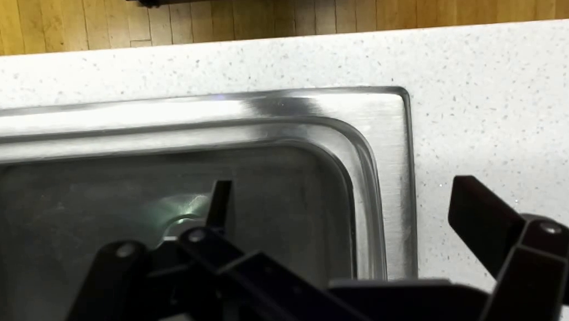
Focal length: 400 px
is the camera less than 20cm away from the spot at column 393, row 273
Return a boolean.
false
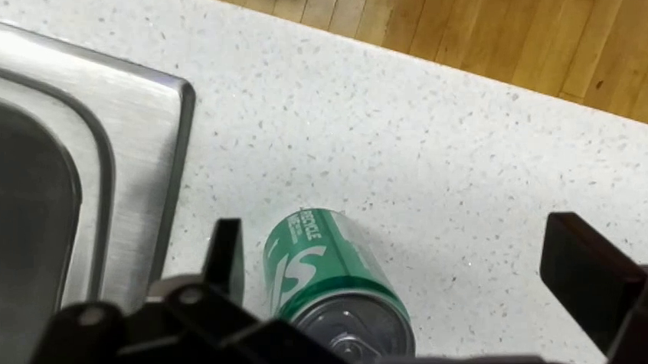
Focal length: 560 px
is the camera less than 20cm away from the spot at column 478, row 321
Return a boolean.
false
